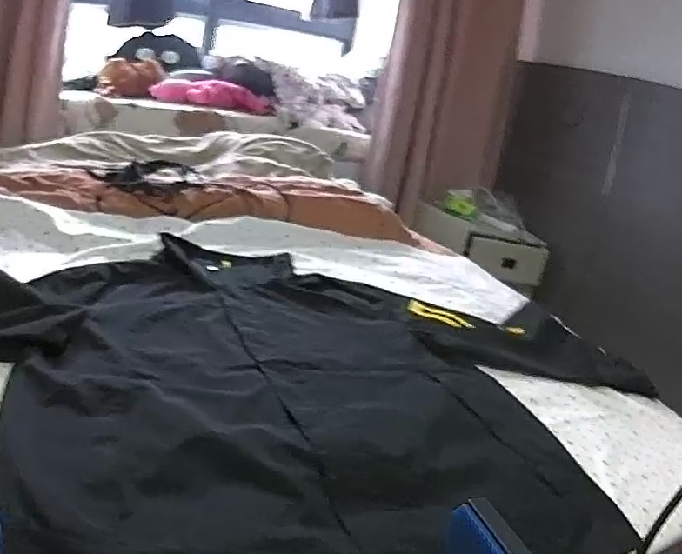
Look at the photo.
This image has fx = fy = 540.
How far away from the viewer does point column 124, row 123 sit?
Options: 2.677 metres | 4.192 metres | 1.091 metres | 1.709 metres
1.709 metres

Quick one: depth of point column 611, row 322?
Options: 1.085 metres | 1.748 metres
1.748 metres

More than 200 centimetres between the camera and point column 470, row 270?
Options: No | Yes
No

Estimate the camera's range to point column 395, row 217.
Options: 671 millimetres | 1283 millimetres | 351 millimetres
1283 millimetres

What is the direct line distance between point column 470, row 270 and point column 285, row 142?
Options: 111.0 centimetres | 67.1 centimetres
67.1 centimetres

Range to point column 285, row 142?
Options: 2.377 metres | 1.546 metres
1.546 metres

